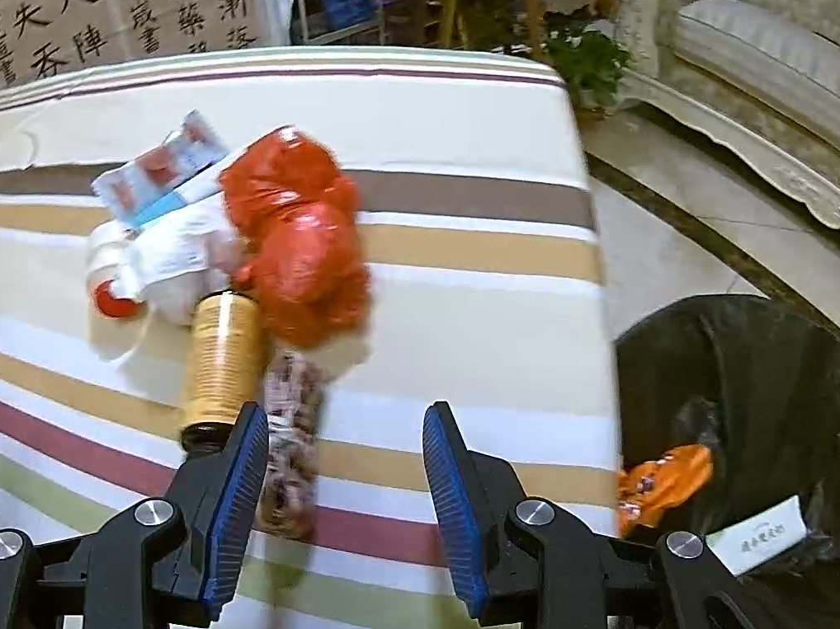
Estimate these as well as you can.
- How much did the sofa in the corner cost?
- I can't tell the sofa's price from a photo.
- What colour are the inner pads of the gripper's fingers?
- Blue.
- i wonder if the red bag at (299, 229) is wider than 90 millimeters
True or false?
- false
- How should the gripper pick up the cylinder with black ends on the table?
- Close the fingers gently on both sides around its middle, since it could roll if nudged.
